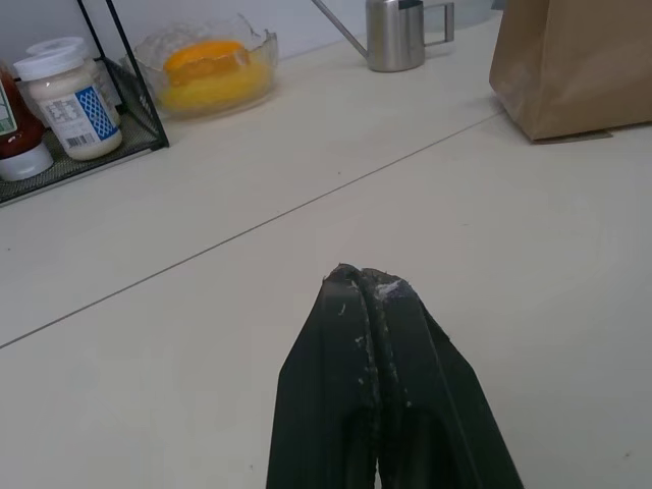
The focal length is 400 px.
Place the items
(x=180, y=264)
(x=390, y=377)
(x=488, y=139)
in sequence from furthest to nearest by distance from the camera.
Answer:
(x=488, y=139), (x=180, y=264), (x=390, y=377)

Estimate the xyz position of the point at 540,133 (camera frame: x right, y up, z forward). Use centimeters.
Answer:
(16.5, 8.8, 30.7)

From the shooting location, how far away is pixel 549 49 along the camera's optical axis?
0.916 feet

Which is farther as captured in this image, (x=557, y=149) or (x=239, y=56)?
(x=239, y=56)

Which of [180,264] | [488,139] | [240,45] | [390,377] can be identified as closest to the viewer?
[390,377]

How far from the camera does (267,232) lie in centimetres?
27.5

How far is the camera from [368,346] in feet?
0.218

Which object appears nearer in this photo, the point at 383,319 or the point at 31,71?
the point at 383,319

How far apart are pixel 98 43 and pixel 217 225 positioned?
0.402m

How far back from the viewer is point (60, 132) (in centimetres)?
41.1

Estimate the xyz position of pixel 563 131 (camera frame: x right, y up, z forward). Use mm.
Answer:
(184, 90, 306)

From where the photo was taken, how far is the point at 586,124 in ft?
0.993

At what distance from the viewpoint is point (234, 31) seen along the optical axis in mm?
554

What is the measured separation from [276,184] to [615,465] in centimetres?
26.7

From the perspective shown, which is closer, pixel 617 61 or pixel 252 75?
pixel 617 61

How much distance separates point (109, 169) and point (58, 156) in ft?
0.312

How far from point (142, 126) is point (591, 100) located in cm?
46.0

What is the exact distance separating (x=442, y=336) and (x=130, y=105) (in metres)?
0.536

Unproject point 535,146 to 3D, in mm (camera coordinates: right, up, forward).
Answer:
(163, 80, 311)

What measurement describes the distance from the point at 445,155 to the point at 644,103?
0.147 meters

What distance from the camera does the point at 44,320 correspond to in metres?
0.242

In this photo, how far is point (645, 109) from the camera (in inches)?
11.67

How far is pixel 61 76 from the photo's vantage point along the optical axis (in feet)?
1.249
